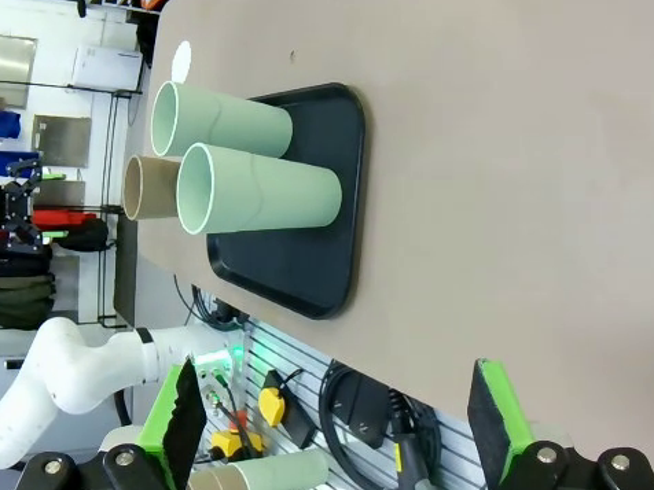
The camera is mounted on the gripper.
Q1. Is the spot at (122, 217) nearer the camera than the spot at (493, 332), or is it the reverse?
A1. The spot at (493, 332) is in front.

Q2. Q: distance between the spot at (111, 194) and the spot at (500, 243)?
A2. Straight line: 420.2 centimetres.

Q3. I want to know how far the spot at (500, 243) is from the camera.
A3. The depth is 38.6 centimetres.

